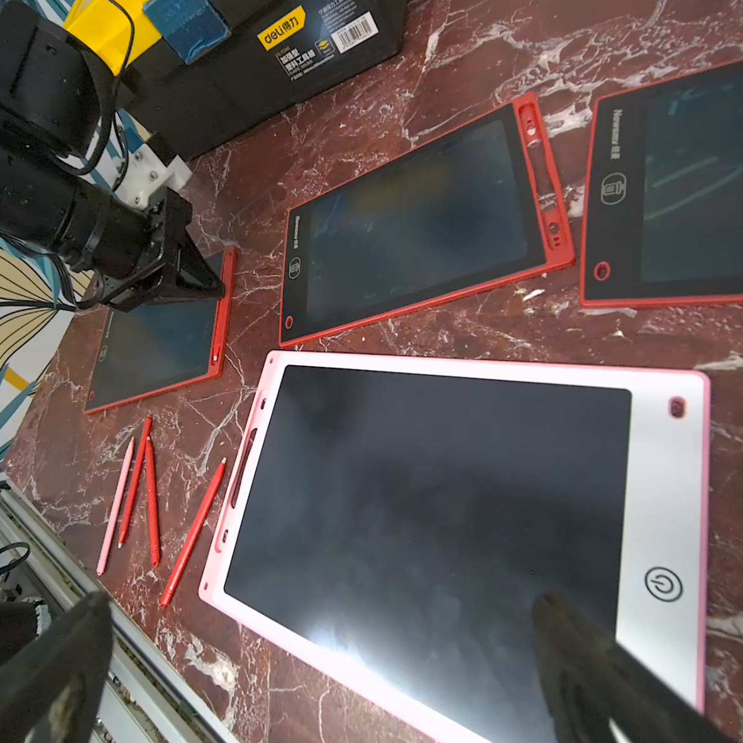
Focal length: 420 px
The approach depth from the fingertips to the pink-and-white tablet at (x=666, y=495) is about 89 mm.
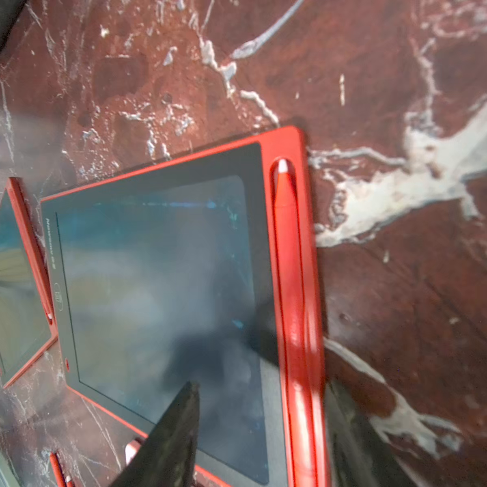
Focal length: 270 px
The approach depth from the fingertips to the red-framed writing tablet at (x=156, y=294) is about 52 mm.
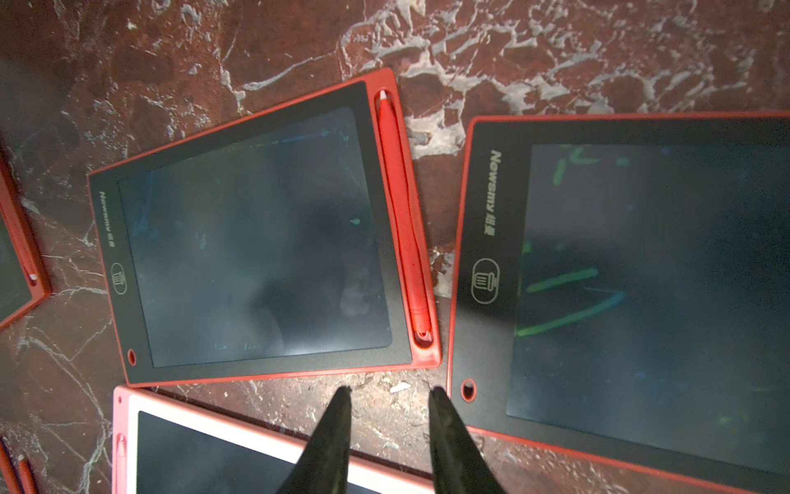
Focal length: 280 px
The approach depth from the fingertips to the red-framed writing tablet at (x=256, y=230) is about 87 mm.
